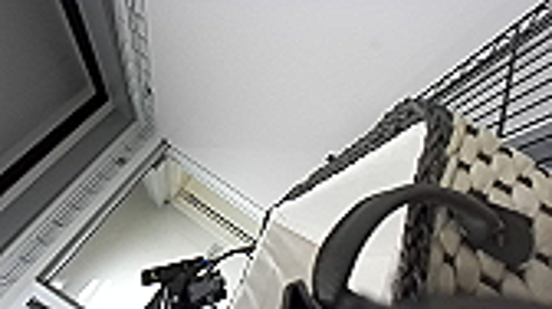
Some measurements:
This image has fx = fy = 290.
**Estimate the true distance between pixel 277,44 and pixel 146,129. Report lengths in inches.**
43.1

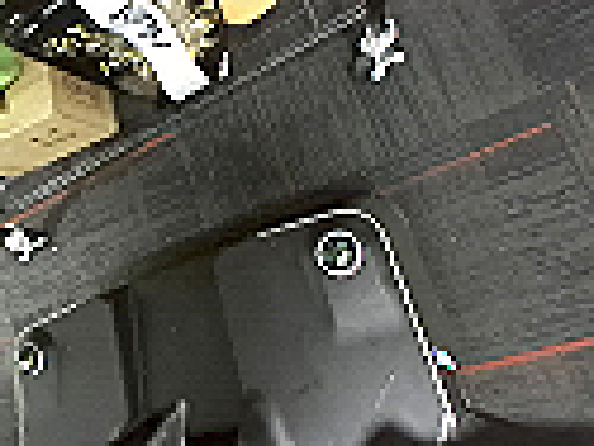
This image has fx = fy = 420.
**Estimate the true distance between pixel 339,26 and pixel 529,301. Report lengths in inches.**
19.9

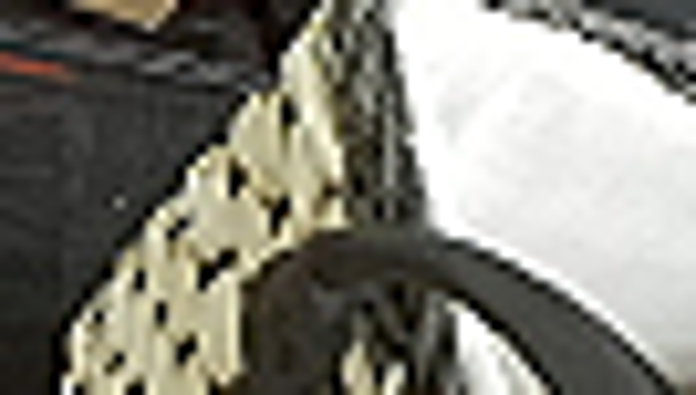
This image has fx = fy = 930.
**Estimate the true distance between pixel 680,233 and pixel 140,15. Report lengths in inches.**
21.7

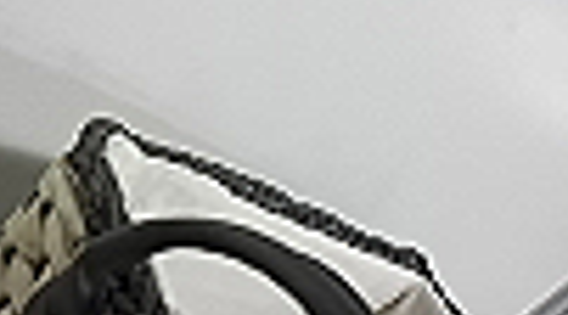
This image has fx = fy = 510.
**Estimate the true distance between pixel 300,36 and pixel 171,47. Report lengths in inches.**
4.6

